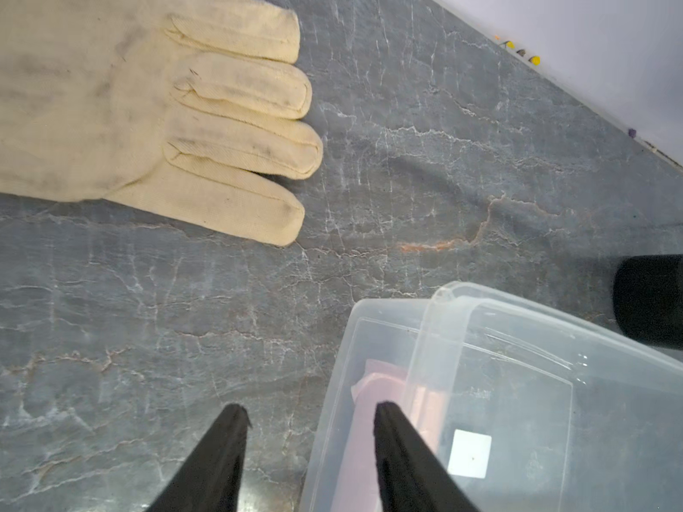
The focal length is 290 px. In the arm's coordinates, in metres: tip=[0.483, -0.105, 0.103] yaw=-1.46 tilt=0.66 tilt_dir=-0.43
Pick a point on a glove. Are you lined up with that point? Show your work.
Glove: at (112, 112)
Where the gripper would land, going straight down: (252, 357)
Offset right in the picture ≈ -0.074 m
Offset up in the picture ≈ 0.122 m
Picture right, in the arm's axes = (cos(yaw), sin(yaw)) = (cos(-1.46), sin(-1.46)) = (0.111, -0.994)
Picture up, in the arm's axes = (-sin(yaw), cos(yaw)) = (0.994, 0.111)
Move = offset right · picture right + offset up · picture up = -0.074 · (0.111, -0.994) + 0.122 · (0.994, 0.111) = (0.113, 0.087) m
Goal = tip + move = (0.483, -0.105) + (0.113, 0.087) = (0.596, -0.018) m
Length of the move = √(0.113² + 0.087²) = 0.143 m
Lined up (within 0.02 m)? 0.143 ≥ 0.02, so no
